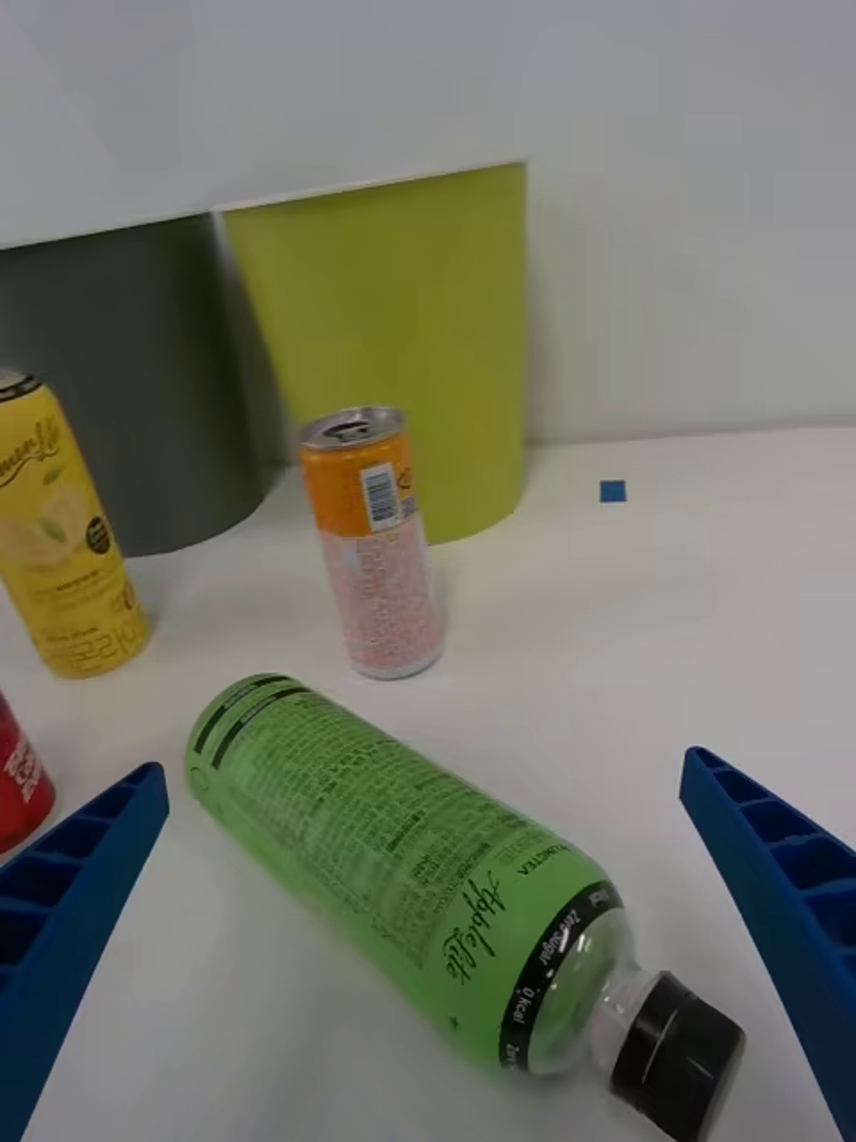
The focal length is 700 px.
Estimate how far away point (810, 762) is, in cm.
28.7
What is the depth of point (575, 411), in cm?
60.9
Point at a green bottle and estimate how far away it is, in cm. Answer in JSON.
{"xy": [507, 937], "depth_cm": 17.9}
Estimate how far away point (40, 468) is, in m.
0.356
